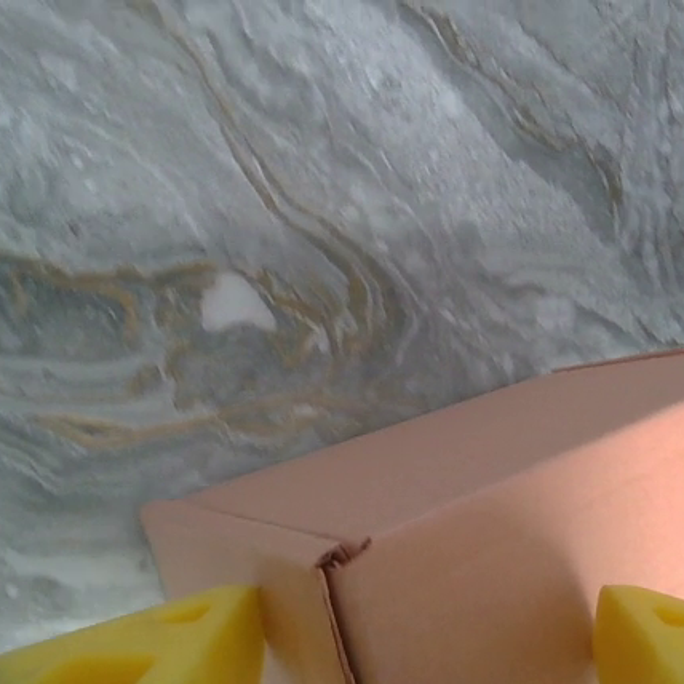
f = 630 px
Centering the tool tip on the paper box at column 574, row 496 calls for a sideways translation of 0.9 inches to the right.
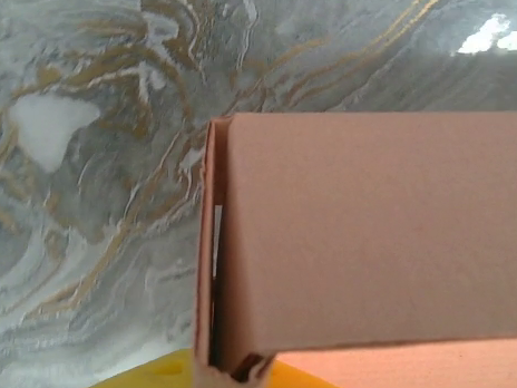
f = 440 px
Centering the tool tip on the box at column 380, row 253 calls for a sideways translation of 0.7 inches to the right.
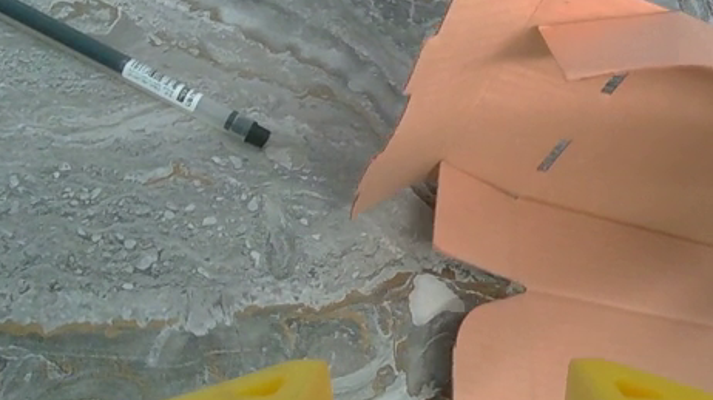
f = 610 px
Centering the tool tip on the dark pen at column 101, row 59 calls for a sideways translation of 4.7 inches to the left.
